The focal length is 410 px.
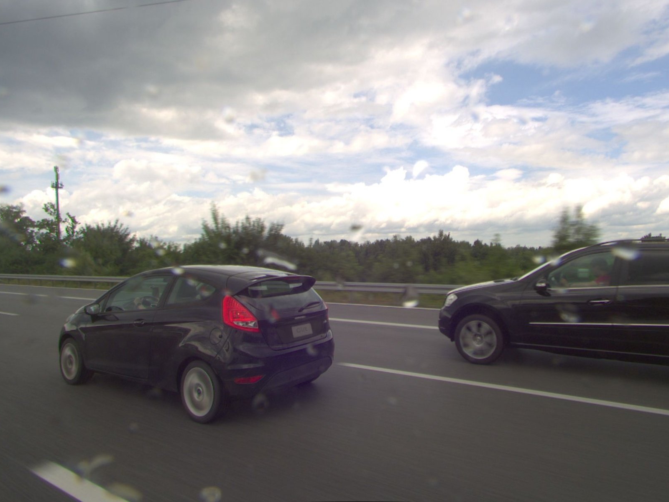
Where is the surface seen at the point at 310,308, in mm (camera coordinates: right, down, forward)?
(-194, 458, 3386)

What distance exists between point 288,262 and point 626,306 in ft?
79.8

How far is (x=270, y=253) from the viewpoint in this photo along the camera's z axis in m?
27.3

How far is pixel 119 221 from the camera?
4129 cm

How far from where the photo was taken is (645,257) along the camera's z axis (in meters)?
5.00

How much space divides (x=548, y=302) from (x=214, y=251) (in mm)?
24001

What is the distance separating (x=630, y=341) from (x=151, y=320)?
18.3ft

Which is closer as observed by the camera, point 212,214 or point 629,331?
point 629,331

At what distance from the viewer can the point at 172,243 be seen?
118ft

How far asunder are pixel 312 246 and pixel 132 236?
2348 cm

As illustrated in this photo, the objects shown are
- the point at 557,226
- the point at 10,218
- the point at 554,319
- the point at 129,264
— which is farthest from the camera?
the point at 10,218

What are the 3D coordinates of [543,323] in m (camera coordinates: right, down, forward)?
(2.84, 0.94, 5.41)

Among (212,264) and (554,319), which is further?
(212,264)

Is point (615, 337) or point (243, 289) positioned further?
point (615, 337)

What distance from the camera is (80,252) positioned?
34.9 m

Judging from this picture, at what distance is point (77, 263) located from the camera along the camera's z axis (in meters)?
33.9

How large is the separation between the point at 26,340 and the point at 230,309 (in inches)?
274

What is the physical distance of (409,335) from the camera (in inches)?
332

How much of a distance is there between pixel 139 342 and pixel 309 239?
78.4 ft

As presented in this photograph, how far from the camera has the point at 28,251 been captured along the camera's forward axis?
50429 millimetres

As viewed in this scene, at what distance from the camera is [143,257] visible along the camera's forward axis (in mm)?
36857

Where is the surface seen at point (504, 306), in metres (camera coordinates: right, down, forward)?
(2.49, 0.77, 5.86)

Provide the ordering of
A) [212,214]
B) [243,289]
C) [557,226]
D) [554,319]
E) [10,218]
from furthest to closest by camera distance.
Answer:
[10,218], [212,214], [557,226], [554,319], [243,289]
